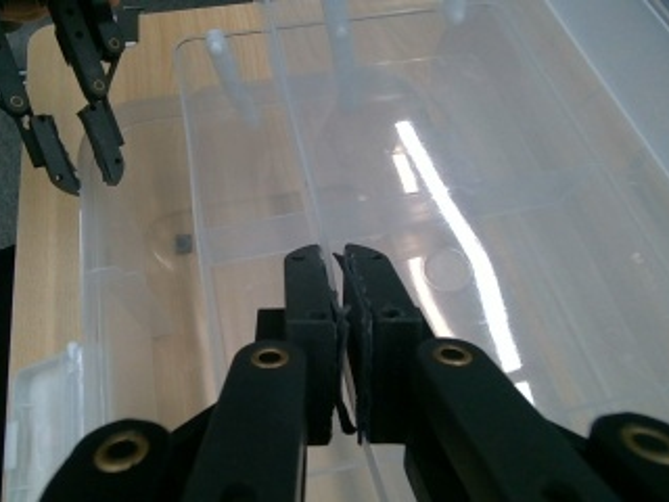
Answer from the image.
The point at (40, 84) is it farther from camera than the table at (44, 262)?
yes
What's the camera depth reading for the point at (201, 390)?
274 millimeters
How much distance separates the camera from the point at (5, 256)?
397 millimeters
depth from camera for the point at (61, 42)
208 millimeters
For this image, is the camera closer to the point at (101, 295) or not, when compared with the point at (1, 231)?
yes
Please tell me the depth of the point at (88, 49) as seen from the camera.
205 millimeters
